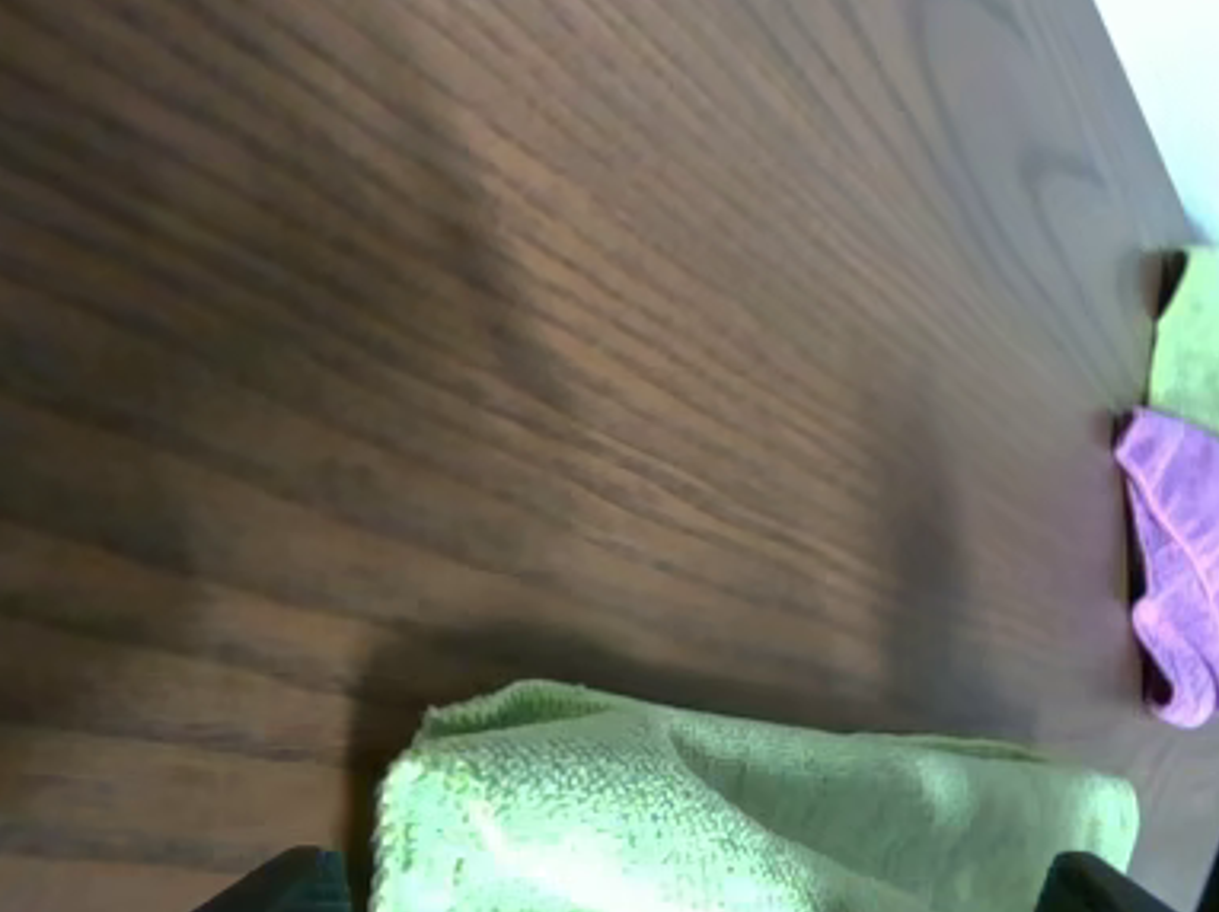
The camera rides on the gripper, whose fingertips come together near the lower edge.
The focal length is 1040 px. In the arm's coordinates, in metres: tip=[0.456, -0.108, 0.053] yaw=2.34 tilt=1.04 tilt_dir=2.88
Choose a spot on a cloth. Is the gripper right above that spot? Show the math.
Cloth: at (649, 856)
Going straight down, the gripper lands at: (264, 797)
Offset right in the picture: about 0.040 m
Offset up in the picture: about -0.012 m
Picture right, in the arm's axes = (cos(yaw), sin(yaw)) = (cos(2.34), sin(2.34)) = (-0.696, 0.718)
Picture up, in the arm's axes = (-sin(yaw), cos(yaw)) = (-0.718, -0.696)
Move = offset right * picture right + offset up * picture up = 0.040 * (-0.696, 0.718) + (-0.012) * (-0.718, -0.696) = (-0.019, 0.037) m
New position = tip + move = (0.456, -0.108) + (-0.019, 0.037) = (0.437, -0.071) m
Distance to move = sqrt((-0.019)^2 + 0.037^2) = 0.042 m
Lined up (within 0.02 m)? 0.042 >= 0.02, so no
